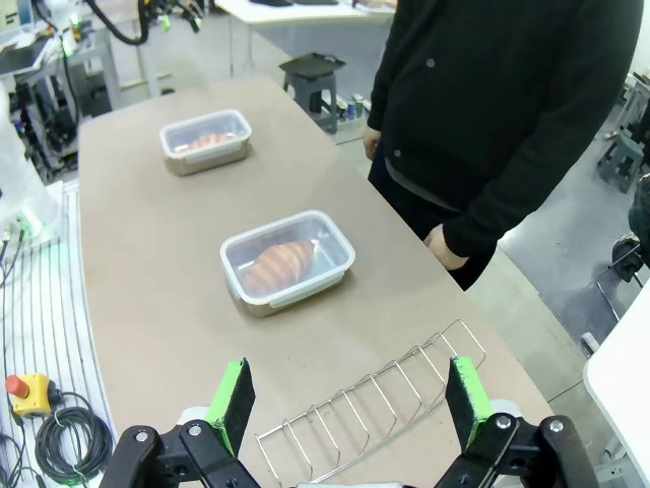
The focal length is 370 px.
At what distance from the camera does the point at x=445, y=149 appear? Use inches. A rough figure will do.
Maybe 24 inches.
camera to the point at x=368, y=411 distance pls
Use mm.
Its depth is about 471 millimeters.
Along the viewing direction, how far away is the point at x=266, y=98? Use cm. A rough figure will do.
96 centimeters or so.
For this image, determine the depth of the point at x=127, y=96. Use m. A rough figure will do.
Estimated at 2.67 meters.
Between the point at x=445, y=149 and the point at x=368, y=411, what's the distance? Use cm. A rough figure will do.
46 centimeters or so.
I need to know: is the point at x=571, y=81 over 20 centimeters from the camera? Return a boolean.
True
